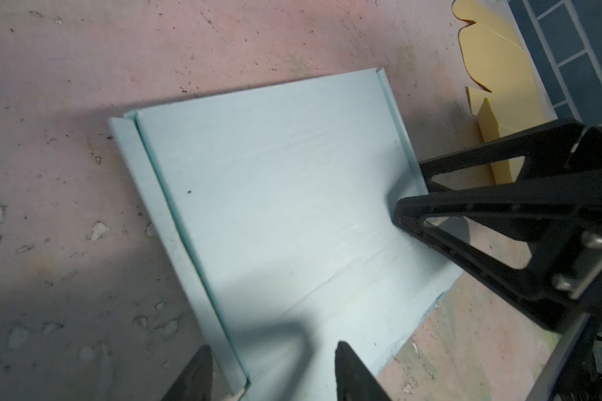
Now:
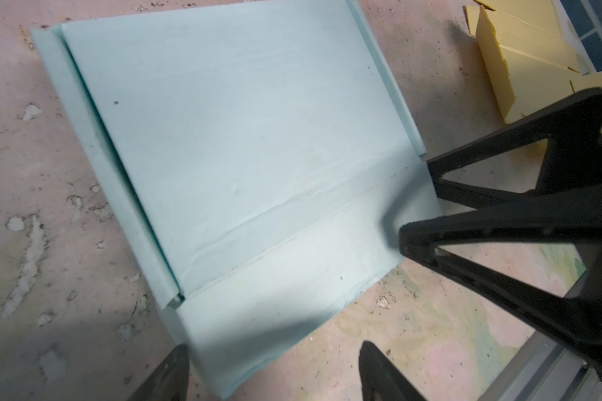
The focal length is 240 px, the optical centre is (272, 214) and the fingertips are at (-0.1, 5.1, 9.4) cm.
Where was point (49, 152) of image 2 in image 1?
[116, 272]
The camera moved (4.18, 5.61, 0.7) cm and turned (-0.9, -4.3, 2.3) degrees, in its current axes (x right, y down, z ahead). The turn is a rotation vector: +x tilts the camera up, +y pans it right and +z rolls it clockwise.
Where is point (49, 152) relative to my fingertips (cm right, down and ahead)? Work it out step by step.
In image 1: (116, 272)
Lens distortion: small
Without the rotation = (116, 272) rotated by (0.9, 4.3, -2.3) degrees = (143, 271)
Shift in y = 271 - 152 = 119 px
Pixels from centre = 271 - 214 = 57 px
Depth = (focal length * move down - pixels from centre * move ahead) / shift = (240 * 5.61 - 57 * 0.7) / 119 = (1346.4 - 39.9) / 119 = 1306.5 / 119 = 11.0 cm
Right of the camera = (x - centre x) * depth / focal length = (49 - 272) * 11.0 / 240 = -10.2 cm
Down from the camera = (y - centre y) * depth / focal length = (152 - 214) * 11.0 / 240 = -2.8 cm
Offset = (right, down, depth) - fingertips = (-10.2, -2.8, 11.0) - (-0.1, 5.1, 9.4) = (-10.1, -7.9, 1.6) cm
Between the fingers? no
